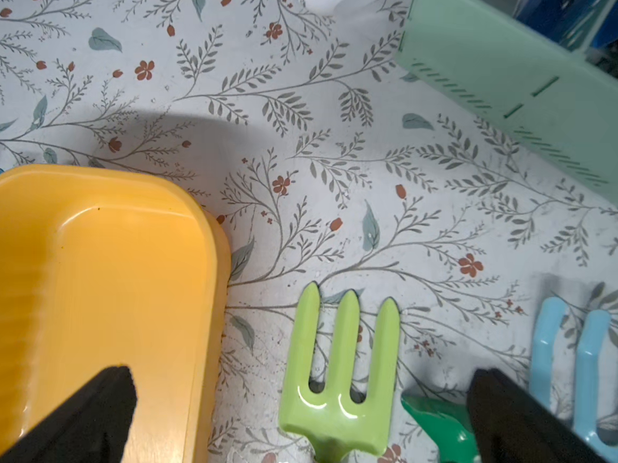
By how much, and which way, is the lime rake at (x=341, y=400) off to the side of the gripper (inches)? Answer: 0.9 inches to the right to line up with the lime rake at (x=341, y=400).
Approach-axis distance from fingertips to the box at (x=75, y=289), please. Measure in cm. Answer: Approximately 14.2 centimetres.
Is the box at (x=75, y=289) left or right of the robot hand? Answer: My answer: left.
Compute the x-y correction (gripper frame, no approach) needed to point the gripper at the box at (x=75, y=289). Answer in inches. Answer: The sideways and vertical offset from the gripper's axis to the box at (x=75, y=289) is 6.8 inches to the left and 3.8 inches down.
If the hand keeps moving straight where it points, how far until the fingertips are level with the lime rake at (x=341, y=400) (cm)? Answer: Roughly 8.8 centimetres ahead of the tips.
